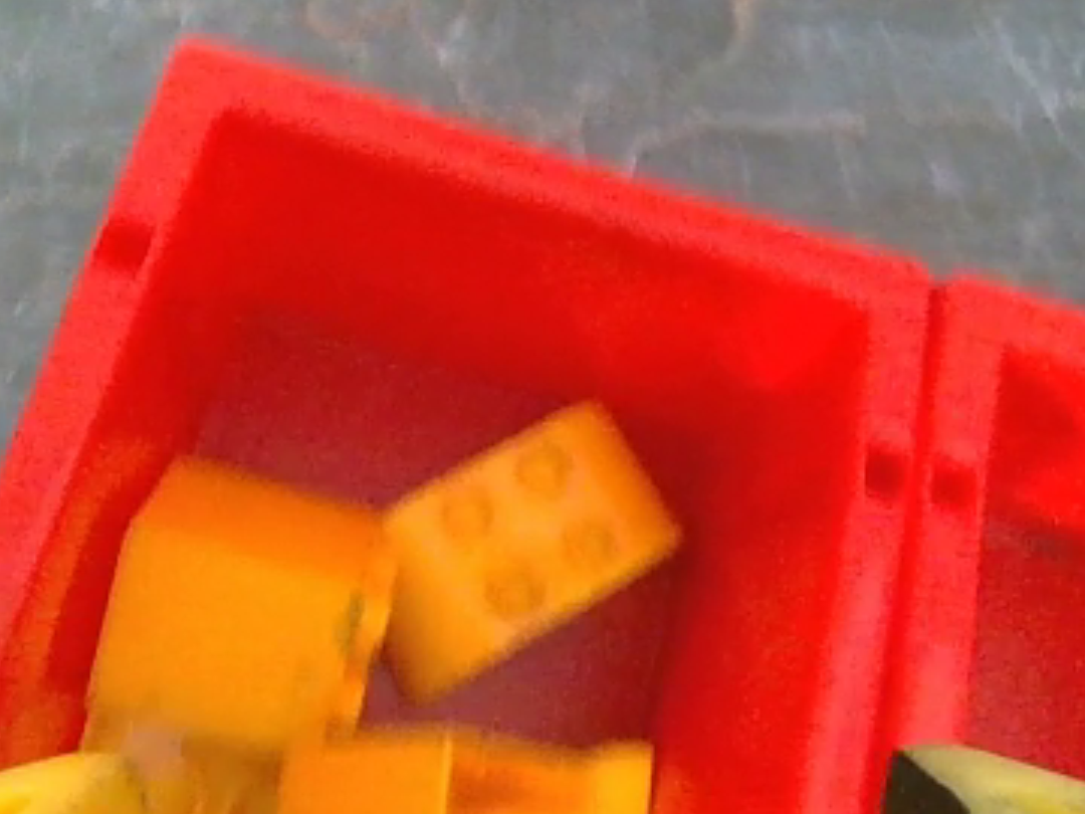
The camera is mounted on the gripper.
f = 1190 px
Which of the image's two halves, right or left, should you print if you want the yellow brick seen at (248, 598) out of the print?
right
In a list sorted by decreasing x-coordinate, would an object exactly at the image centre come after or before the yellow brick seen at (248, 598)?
before
